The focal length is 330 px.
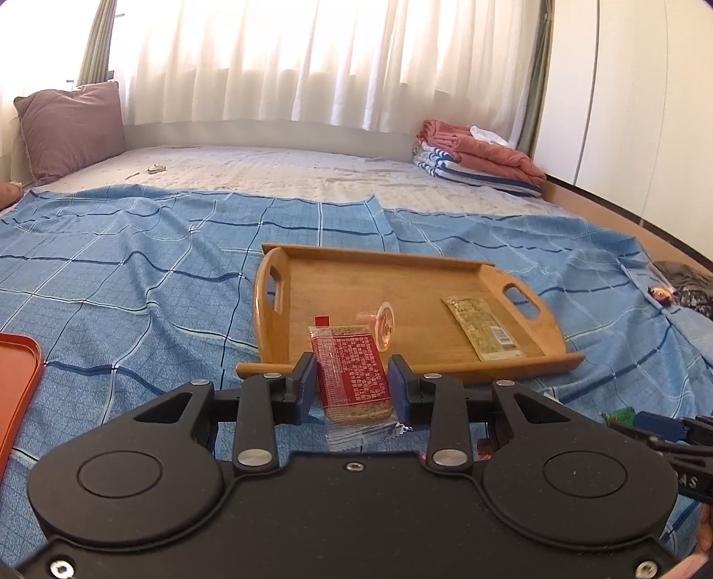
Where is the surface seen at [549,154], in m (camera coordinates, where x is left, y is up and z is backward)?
(-0.951, 0.619, -1.350)

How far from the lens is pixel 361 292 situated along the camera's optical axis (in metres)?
0.413

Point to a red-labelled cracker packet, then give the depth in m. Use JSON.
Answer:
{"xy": [352, 370], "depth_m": 0.155}

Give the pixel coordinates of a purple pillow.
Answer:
(71, 129)

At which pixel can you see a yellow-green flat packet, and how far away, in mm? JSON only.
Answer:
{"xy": [484, 328], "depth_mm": 372}

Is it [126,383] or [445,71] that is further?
[445,71]

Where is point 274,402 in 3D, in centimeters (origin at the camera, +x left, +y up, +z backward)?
(2.4, -3.7, -9.4)

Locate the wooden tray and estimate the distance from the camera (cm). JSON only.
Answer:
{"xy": [321, 276], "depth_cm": 43.2}

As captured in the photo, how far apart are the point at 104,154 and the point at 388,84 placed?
1369 millimetres

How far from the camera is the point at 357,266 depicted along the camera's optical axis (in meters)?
0.475

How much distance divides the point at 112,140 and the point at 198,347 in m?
1.494

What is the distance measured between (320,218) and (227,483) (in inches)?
23.80

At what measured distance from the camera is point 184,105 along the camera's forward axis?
1.287 m

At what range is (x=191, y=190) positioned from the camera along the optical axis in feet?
2.421

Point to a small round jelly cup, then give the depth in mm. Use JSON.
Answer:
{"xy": [386, 324], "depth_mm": 317}

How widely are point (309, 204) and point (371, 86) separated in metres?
0.999

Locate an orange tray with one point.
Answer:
[18,388]

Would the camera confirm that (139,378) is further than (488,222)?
No

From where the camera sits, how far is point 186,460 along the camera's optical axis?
0.054 m

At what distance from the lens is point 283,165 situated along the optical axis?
3.706 ft

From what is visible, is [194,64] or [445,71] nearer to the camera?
[194,64]

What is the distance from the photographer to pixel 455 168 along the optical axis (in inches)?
50.65

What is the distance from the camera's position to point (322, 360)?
15.9 cm
